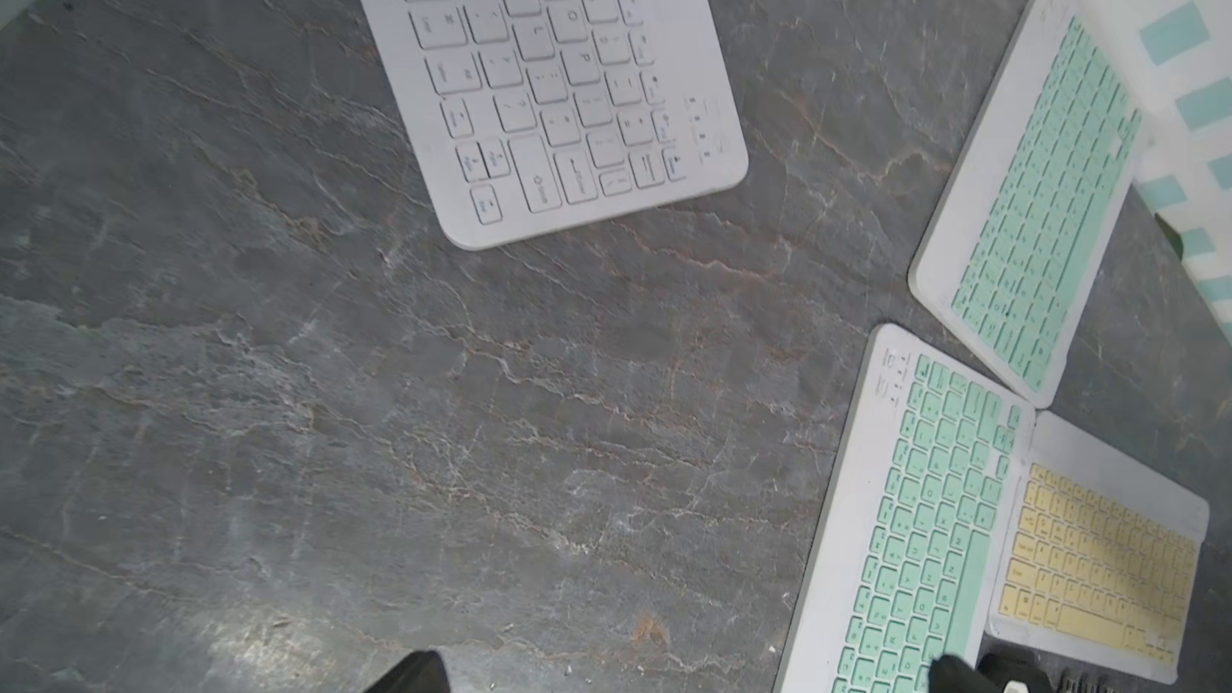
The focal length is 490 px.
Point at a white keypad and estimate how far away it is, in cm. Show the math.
Position in the image: (557, 105)
Edge pixels: (401, 116), (717, 37)
Size in the image = sqrt((717 - 401)**2 + (116 - 37)**2) = 326 px
Physical size ~ 15.0 cm
Distance from the camera = focal length * physical size / size in the image = 490 * 15.0 / 326 = 22.5 cm
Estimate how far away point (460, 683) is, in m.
0.208
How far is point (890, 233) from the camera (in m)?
0.293
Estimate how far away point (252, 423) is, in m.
0.180
